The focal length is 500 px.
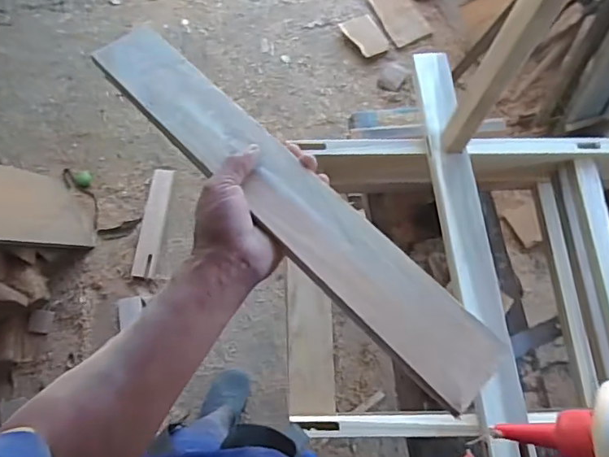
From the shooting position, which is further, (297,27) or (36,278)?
(297,27)

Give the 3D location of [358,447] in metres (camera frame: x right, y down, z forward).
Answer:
(0.144, 0.591, 1.358)

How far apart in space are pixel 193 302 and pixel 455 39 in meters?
1.67

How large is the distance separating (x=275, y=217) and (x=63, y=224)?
125.4 cm

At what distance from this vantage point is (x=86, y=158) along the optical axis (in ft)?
5.49

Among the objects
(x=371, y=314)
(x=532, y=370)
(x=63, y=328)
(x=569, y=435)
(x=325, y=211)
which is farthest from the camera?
(x=63, y=328)

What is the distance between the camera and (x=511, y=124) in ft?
5.77

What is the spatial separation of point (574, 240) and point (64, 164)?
1515 millimetres

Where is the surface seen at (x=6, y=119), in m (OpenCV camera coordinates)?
(-1.049, -0.383, 1.708)

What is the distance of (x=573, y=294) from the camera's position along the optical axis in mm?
946

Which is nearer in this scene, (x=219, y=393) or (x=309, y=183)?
(x=309, y=183)

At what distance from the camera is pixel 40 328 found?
57.84 inches

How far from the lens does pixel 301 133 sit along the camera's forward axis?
1.74m

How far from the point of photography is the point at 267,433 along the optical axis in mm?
484

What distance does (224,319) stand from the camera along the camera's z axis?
40.1 centimetres

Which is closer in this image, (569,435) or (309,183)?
(569,435)

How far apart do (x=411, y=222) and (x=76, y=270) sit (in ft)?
3.42

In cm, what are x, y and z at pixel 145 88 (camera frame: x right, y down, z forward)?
(-15.5, -13.7, 48.2)

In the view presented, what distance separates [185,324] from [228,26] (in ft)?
5.56

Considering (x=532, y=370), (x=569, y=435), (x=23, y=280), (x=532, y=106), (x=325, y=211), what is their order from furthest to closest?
(x=532, y=106) → (x=23, y=280) → (x=532, y=370) → (x=325, y=211) → (x=569, y=435)

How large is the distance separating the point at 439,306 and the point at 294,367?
43.4cm

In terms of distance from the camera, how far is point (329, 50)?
1834 millimetres

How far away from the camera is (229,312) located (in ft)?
1.32
